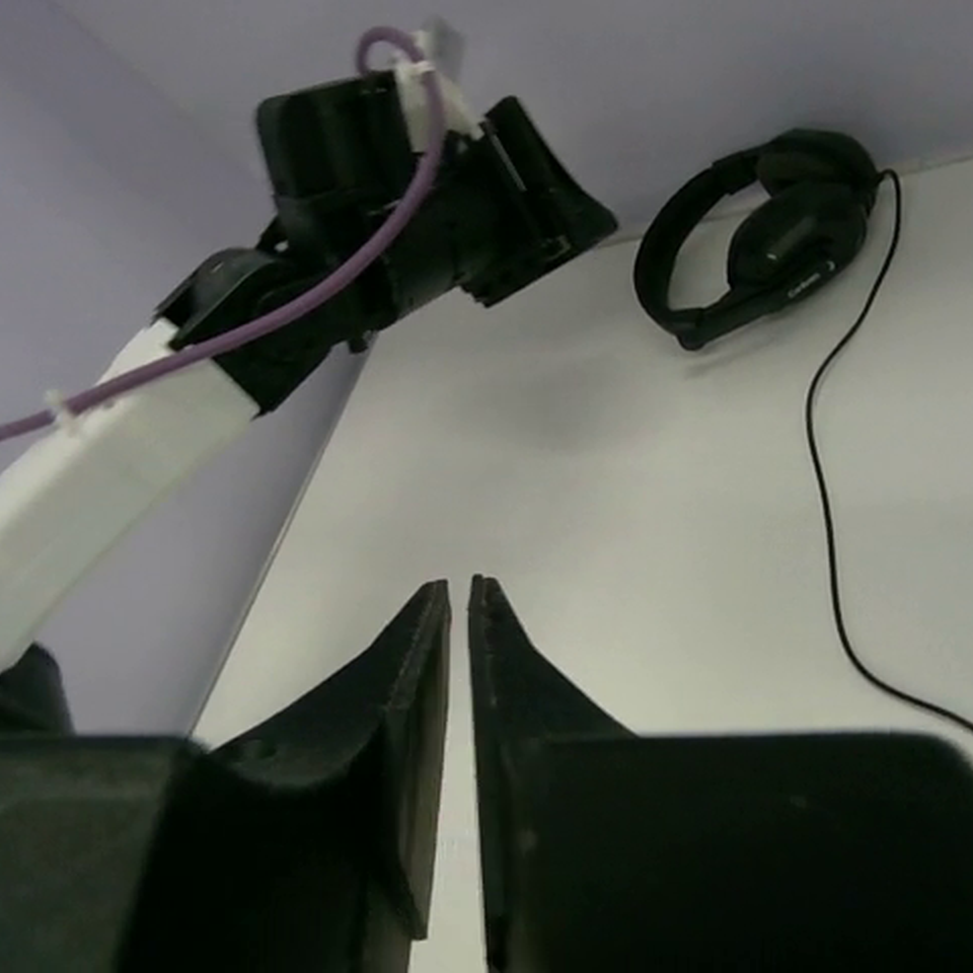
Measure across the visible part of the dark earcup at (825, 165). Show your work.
Real span ~ 7.6 cm
Endpoints: (762, 157), (876, 173)
Span in the image = sqrt((876 - 762)**2 + (173 - 157)**2) = 115 px
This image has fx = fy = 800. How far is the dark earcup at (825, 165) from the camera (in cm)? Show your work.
Depth = focal length * real span / span in the image = 800 * 7.6 / 115 = 52.9 cm
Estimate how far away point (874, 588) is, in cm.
43.0
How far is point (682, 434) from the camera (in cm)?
57.0
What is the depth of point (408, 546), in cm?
70.6
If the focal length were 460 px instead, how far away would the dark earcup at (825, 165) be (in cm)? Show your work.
Depth = focal length * real span / span in the image = 460 * 7.6 / 115 = 30.4 cm
